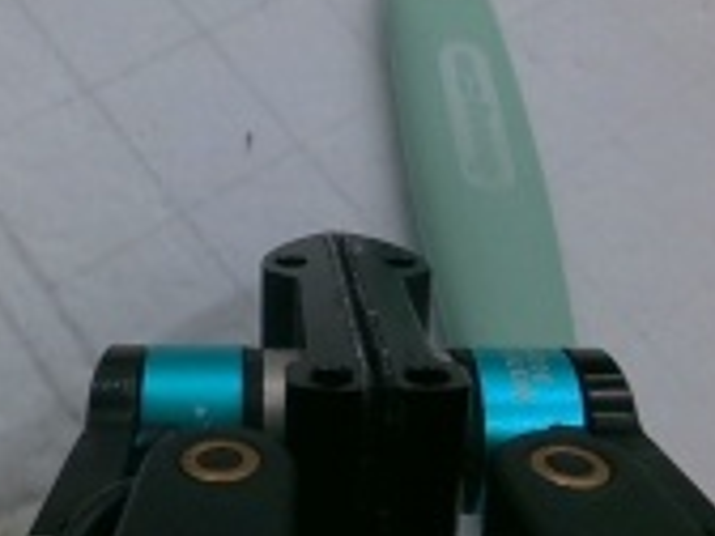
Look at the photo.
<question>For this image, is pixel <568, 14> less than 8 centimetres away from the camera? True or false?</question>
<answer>false</answer>
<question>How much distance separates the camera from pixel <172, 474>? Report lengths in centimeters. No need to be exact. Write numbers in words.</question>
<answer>seven centimetres</answer>
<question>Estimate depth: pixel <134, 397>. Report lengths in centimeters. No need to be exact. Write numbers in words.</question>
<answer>eight centimetres</answer>
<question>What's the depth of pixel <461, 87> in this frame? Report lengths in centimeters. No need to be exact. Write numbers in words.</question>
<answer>thirteen centimetres</answer>
